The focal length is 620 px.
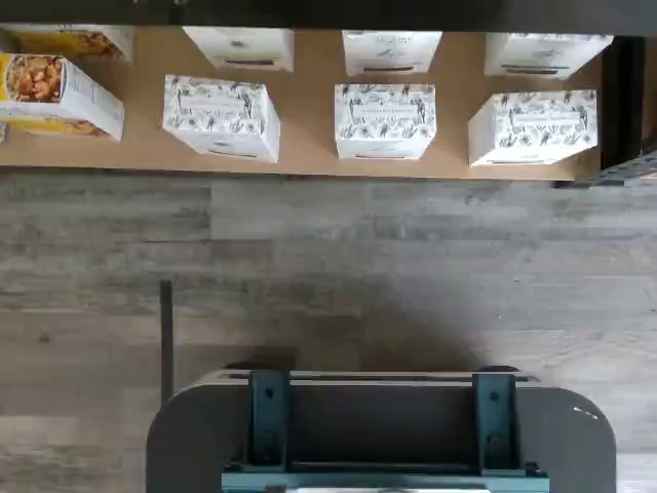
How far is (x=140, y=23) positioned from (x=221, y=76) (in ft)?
1.971

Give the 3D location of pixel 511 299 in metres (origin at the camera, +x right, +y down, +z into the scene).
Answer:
(0.278, 0.066, 0.989)

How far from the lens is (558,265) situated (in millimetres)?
987

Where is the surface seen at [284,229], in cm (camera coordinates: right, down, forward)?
(-8.5, -4.6, 99.5)

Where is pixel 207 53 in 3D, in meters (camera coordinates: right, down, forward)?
(-0.182, -0.286, 0.874)

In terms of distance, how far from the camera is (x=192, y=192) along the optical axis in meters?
0.998

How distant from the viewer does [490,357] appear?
0.992 m

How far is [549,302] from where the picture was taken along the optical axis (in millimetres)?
988

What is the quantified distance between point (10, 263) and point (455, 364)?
2.404 ft

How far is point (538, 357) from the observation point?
38.97 inches

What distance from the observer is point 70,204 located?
100.1 centimetres

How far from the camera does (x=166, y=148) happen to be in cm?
92.1

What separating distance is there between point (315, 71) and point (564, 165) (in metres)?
0.395

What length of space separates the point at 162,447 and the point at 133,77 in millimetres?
543

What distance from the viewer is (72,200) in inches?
39.40

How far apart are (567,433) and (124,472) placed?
695 millimetres

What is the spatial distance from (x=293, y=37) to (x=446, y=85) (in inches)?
9.29

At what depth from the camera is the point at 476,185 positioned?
988 mm
